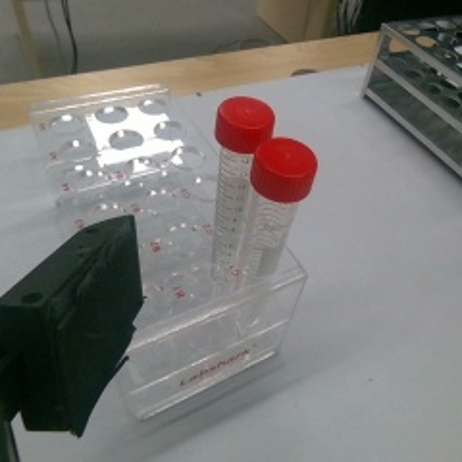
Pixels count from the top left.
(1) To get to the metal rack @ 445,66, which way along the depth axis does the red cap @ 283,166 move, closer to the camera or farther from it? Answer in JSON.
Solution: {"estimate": "farther"}
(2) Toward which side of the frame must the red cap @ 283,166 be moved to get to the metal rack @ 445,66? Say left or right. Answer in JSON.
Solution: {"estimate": "right"}
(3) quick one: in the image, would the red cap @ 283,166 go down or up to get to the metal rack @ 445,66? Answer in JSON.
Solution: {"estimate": "up"}
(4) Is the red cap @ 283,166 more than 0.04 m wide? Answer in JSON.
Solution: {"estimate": false}
